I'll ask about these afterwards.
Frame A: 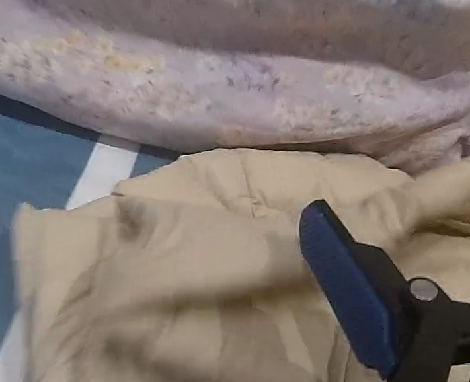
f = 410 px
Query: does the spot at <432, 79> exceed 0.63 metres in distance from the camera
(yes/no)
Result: no
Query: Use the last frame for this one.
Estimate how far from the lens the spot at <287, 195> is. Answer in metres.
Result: ~0.233 metres
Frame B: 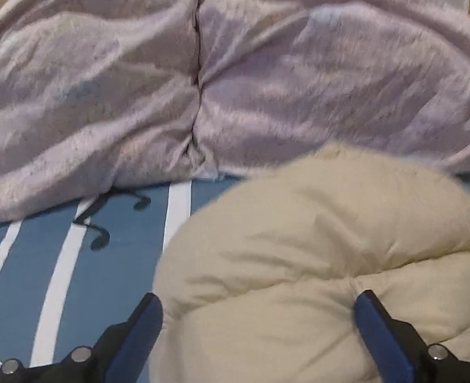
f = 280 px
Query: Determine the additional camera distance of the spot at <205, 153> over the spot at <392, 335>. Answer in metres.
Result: ~0.279 metres
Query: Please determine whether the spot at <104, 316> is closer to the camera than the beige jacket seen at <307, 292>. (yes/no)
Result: no
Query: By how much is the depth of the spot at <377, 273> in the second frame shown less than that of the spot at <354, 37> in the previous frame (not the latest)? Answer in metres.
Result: 0.124 metres
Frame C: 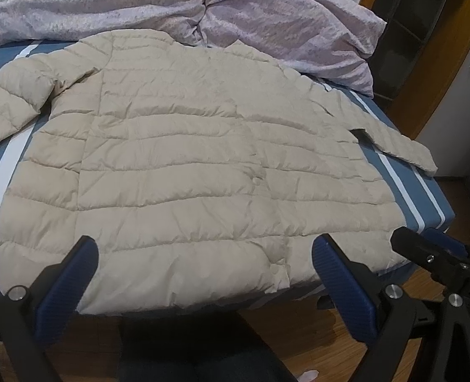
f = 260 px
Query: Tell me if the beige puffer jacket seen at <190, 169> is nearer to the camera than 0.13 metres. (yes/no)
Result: no
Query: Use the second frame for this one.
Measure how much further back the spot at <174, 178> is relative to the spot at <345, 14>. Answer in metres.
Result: ~0.089 metres
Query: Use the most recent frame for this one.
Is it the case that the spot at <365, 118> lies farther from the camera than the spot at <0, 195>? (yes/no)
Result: yes
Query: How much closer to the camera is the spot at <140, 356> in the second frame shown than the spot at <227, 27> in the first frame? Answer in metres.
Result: 0.150 metres
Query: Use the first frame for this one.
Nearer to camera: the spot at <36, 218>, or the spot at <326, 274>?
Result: the spot at <326, 274>
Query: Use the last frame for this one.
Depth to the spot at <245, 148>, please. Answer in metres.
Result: ~0.309 metres
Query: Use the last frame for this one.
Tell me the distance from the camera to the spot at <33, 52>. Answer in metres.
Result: ~0.380 metres
